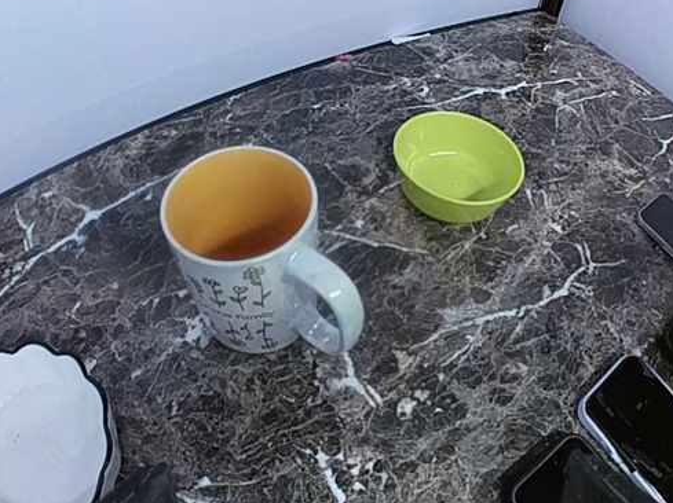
Q1. If the image is given a quarter turn counterclockwise, would the orange-lined mug end up below or above the black phone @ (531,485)?
(A) above
(B) below
A1. B

Q2. If I add a logo on one half, which half makes it overlap the black phone, left or right?
(A) left
(B) right
A2. B

